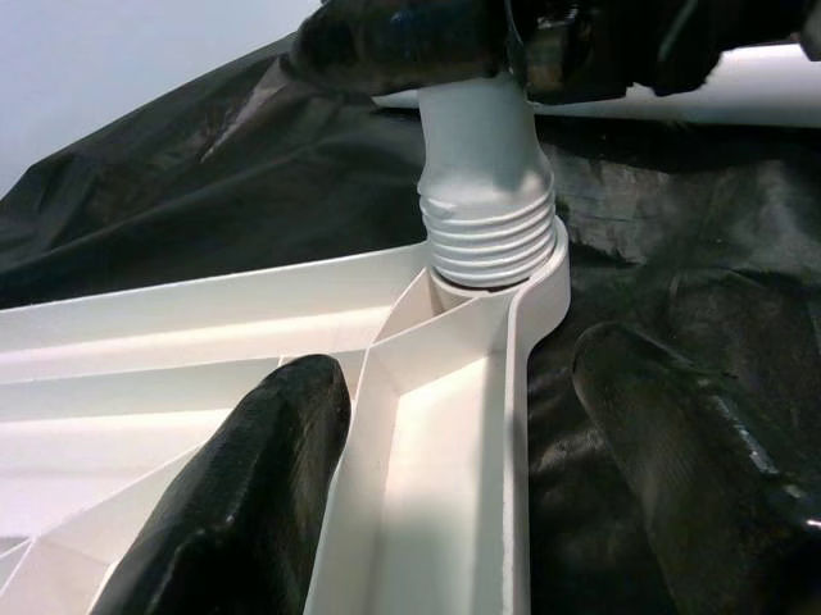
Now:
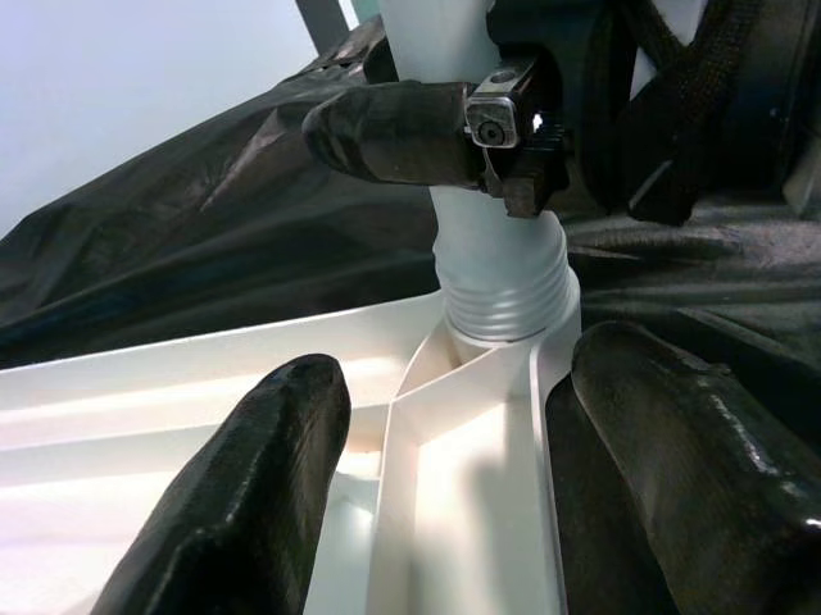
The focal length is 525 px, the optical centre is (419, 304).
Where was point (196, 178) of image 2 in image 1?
[198, 129]
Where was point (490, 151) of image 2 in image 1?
moved
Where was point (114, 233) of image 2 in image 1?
[117, 182]
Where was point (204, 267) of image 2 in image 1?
[201, 213]
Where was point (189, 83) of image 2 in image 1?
[194, 35]
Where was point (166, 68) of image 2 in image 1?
[170, 19]
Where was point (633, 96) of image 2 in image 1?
moved
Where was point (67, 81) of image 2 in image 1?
[71, 30]
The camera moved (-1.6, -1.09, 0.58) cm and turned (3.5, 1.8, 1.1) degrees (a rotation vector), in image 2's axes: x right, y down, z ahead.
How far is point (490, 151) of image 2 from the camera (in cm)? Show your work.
Same point in image 1: it moved, so can't triangulate
Estimated depth ≈ 11.3 cm
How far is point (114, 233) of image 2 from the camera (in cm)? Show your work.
Same point in image 1: (117, 182)
Lens distortion: small
With the camera's turn undone = (117, 182) rotated by (-3.5, -1.8, -1.1) degrees = (96, 219)
Parallax in x = 96 − 114 = -18 px
Pixels from centre = 96 − 419 = -323 px
Depth = (focal length × move right − pixels from centre × move ahead) / parallax = (525 × (-1.6) − (-323) × 0.58) / (-18) = (-840 − (-187.34)) / (-18) = -652.66 / (-18) = 36.3 cm
